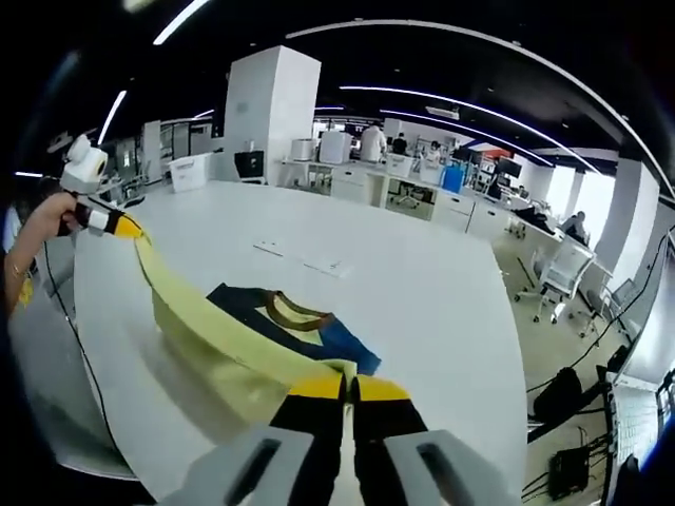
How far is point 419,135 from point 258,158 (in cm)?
538.8

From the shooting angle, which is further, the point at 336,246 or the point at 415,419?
the point at 336,246

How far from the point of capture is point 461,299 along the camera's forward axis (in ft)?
1.598

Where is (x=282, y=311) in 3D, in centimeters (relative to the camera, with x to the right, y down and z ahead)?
(-11.8, 7.6, 39.2)

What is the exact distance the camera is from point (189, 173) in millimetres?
1059

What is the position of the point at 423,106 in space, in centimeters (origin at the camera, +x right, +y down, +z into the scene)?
(220.4, -466.9, 478.4)

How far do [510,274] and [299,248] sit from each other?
114.41 inches

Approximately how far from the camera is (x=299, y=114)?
2517mm

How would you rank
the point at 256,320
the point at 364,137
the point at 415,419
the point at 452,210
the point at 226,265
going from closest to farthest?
1. the point at 415,419
2. the point at 256,320
3. the point at 226,265
4. the point at 452,210
5. the point at 364,137

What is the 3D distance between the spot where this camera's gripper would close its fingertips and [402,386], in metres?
0.214

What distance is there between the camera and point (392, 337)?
0.372m

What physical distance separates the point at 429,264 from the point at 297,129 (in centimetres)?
298.7

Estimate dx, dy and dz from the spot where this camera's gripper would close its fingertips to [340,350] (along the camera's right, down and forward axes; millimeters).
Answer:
(-21, 71, 205)

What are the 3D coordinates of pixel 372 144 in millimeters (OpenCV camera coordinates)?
(501, -2360, 3674)

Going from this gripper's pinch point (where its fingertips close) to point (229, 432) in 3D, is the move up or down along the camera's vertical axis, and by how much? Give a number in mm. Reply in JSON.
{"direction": "down", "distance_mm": 148}

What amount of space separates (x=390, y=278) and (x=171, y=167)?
144.7 cm

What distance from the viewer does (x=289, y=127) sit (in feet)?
8.176

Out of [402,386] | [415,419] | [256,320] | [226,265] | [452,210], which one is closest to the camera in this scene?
[415,419]

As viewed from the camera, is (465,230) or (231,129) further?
(231,129)

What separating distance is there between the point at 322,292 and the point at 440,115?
6.794m

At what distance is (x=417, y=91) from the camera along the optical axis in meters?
3.418

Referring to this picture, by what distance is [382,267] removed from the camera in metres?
0.571

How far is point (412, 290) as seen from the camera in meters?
0.498

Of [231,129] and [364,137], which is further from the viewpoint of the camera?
[364,137]

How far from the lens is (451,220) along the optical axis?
2.016 meters

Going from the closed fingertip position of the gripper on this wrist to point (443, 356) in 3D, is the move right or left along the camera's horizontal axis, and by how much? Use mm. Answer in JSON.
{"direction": "right", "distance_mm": 159}

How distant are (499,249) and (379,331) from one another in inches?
143.90
